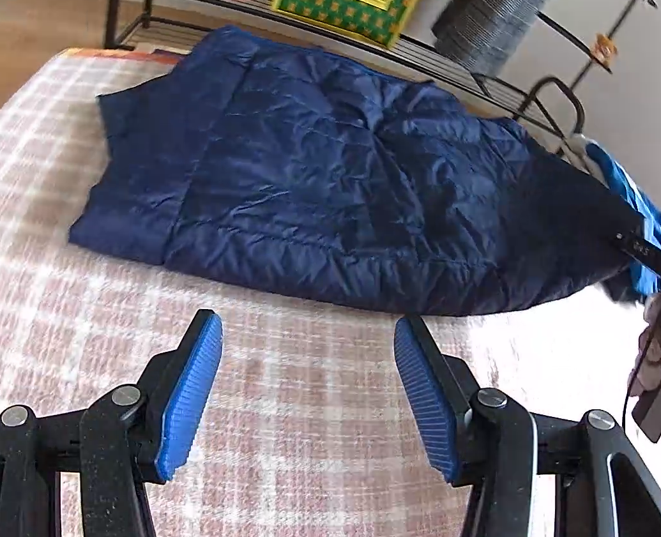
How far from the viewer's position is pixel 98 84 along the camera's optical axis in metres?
0.394

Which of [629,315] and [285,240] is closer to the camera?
[285,240]

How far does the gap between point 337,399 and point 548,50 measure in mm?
1673

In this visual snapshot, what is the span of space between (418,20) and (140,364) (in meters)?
1.363

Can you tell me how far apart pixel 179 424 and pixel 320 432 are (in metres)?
0.215

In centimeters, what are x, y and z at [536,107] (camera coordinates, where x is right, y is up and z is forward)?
(84.8, 61.9, 134.1)

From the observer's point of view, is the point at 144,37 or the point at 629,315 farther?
the point at 144,37

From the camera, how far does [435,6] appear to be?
1.106 metres

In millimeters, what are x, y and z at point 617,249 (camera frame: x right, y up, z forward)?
(271, 8, 298)

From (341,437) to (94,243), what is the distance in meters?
0.235

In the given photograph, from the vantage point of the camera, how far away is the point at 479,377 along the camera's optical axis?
0.338 metres

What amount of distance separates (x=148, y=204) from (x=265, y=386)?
0.170m

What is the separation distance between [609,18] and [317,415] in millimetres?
1879

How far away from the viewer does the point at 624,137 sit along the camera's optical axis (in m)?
1.200

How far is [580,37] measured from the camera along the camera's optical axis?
1218 millimetres

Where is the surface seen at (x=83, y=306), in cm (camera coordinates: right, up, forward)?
(-18.6, -3.5, 25.8)

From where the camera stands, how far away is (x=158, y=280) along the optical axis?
11.49 inches

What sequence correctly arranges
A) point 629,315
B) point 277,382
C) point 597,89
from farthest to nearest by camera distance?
point 597,89 → point 629,315 → point 277,382

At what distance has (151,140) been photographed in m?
0.327

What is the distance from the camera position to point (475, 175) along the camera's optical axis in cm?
45.1

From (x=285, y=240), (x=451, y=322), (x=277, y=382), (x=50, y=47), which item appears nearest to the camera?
(x=277, y=382)

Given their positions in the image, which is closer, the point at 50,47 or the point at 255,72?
the point at 255,72

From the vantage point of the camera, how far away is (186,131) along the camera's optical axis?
354 millimetres
